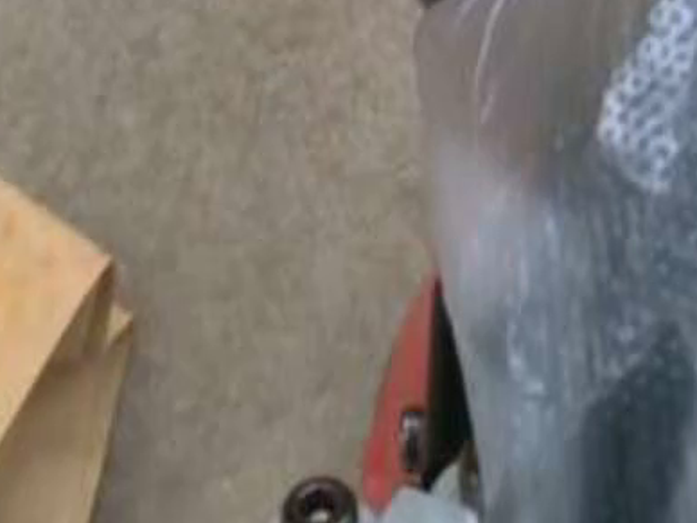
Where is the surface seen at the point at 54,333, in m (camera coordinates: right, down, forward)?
(-0.104, 0.019, 0.337)

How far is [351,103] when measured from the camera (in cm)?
44.3

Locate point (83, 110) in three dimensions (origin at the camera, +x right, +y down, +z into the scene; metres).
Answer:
(-0.124, -0.054, 0.441)

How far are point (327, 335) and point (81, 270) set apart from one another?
0.377 ft

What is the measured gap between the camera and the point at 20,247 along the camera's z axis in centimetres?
34.9

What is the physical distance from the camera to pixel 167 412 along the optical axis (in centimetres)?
40.6

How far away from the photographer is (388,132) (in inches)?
17.36

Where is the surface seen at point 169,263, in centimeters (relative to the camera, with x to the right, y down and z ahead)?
(-8.1, 0.1, 42.3)

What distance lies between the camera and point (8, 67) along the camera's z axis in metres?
0.45

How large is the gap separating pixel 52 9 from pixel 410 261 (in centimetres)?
19.9

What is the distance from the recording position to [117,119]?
441 millimetres

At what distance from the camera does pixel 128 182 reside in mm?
433

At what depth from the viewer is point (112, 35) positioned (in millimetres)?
451

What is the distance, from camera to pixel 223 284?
1.379 feet
